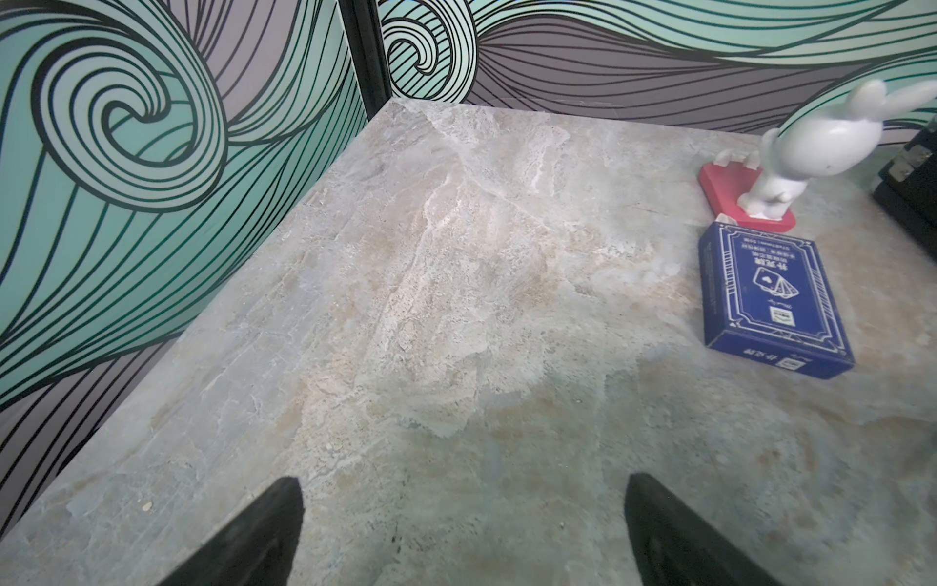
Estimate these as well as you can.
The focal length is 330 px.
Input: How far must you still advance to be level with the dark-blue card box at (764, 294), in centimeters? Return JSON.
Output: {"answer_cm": 10.6}
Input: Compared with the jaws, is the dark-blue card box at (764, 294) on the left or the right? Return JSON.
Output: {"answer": "right"}
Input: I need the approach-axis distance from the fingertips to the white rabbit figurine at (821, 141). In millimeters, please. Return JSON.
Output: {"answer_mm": 148}
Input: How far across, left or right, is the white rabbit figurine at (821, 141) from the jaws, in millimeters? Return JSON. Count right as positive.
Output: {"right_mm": 211}
